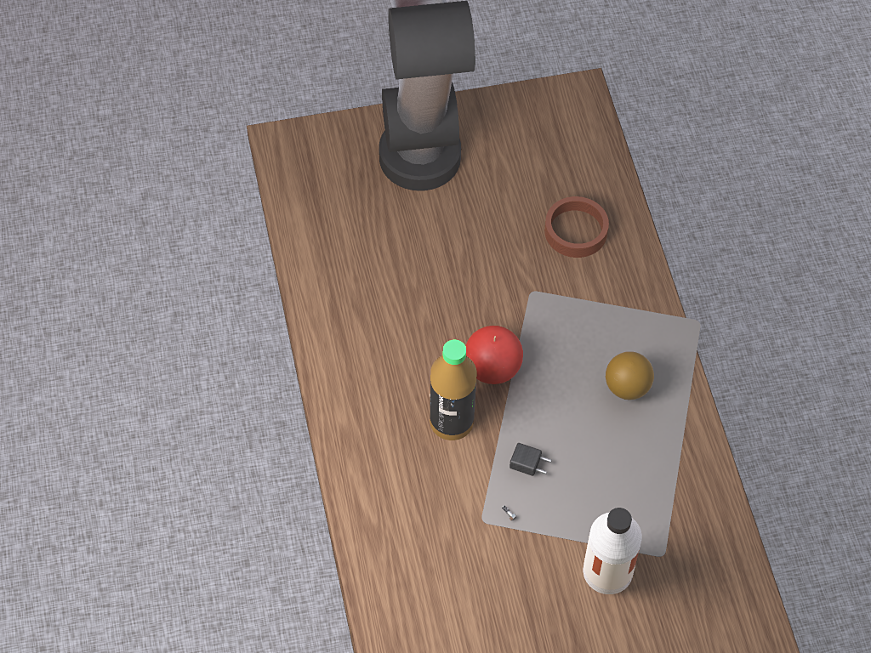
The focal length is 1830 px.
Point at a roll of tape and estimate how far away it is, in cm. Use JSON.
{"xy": [582, 207], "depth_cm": 270.1}
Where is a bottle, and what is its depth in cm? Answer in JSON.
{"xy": [452, 392], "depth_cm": 239.3}
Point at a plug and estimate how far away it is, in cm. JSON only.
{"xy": [526, 459], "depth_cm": 246.7}
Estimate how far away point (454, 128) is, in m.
2.634
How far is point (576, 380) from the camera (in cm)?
255.7
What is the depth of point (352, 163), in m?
2.751
